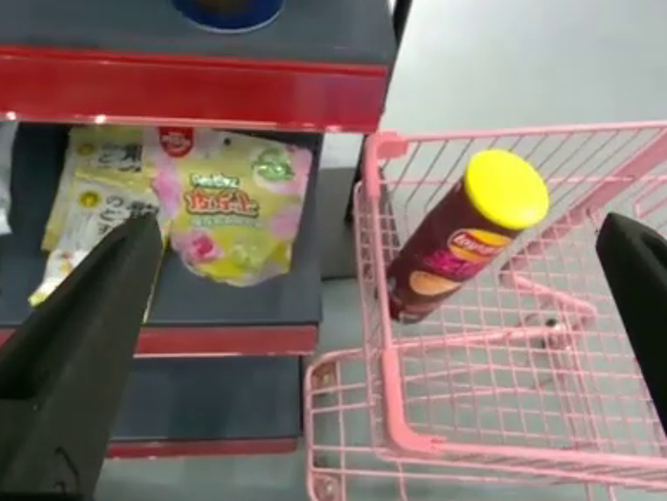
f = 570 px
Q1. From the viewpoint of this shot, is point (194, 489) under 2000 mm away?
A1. Yep.

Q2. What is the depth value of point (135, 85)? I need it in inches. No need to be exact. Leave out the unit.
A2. 12

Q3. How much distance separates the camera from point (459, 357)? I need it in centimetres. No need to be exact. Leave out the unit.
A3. 120

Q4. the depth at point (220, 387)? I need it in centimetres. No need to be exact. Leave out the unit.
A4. 102

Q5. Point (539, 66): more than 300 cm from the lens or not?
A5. Nope.

